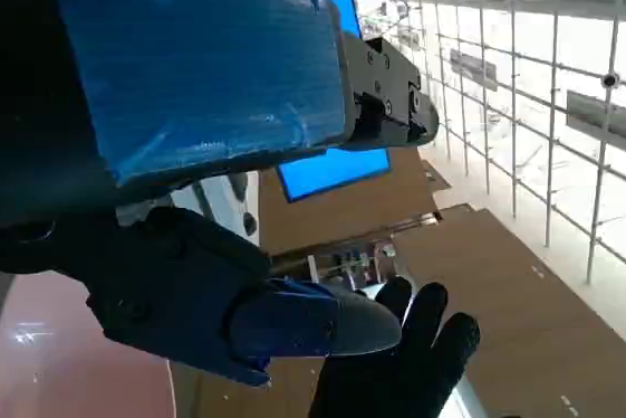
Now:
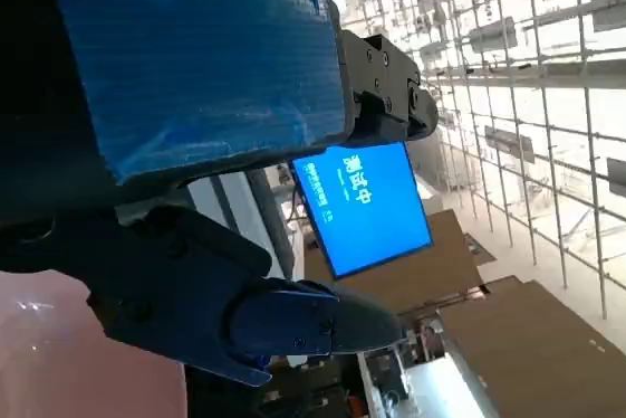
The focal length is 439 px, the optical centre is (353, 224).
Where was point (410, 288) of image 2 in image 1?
[365, 213]
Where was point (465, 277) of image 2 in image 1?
[420, 205]
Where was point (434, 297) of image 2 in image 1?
[389, 223]
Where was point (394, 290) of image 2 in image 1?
[350, 213]
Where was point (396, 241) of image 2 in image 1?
[354, 165]
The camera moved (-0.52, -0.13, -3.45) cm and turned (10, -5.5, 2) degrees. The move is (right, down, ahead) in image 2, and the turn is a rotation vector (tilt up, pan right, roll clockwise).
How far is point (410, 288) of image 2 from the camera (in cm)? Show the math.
In image 1: (365, 213)
Lens distortion: small
With the camera's turn undone = (365, 213) rotated by (-10, 5.5, -2) degrees = (409, 289)
Parallax in x = 409 − 410 = -1 px, too small to triangulate
Depth by eye ≈ 402.4 cm
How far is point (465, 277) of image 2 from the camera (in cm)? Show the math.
In image 1: (420, 205)
Lens distortion: small
With the camera's turn undone = (420, 205) rotated by (-10, 5.5, -2) degrees = (465, 279)
Parallax in y = 279 − 277 = 2 px, too small to triangulate
Depth by eye ≈ 410.3 cm
